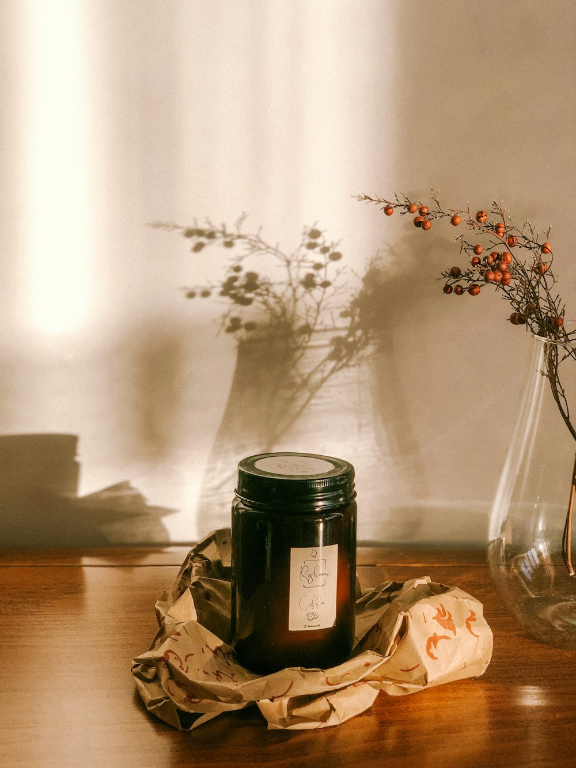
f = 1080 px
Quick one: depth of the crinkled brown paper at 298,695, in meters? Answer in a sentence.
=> Relative to the camera, the crinkled brown paper at 298,695 sits at a depth of 0.613m.
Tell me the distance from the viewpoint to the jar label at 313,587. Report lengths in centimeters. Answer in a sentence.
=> The camera sees the jar label at 313,587 at a depth of 63.7cm.
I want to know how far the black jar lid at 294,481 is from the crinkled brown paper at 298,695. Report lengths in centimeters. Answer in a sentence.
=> The estimated distance from the crinkled brown paper at 298,695 to the black jar lid at 294,481 is 12.1cm.
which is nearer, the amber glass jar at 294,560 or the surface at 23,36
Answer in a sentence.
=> Comparing the amber glass jar at 294,560 and the surface at 23,36, the smaller distance from the camera belongs to the amber glass jar at 294,560.
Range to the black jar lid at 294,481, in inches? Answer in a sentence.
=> Measured from the camera, the black jar lid at 294,481 is 24.8in away.
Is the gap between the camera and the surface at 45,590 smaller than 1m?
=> yes
